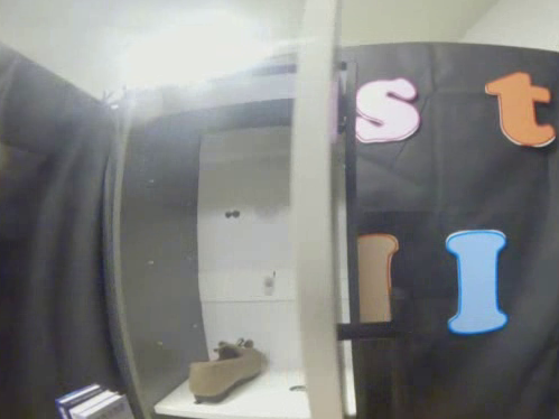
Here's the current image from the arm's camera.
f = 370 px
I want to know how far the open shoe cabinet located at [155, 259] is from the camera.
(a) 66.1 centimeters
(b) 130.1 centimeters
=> (a)
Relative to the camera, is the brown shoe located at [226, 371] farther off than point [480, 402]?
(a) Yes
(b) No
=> (b)
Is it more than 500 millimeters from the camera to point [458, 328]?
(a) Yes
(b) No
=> (a)
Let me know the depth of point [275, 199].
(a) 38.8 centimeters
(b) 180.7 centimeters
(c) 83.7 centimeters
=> (c)
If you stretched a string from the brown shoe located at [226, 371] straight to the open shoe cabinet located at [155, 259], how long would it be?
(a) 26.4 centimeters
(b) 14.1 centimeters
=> (a)
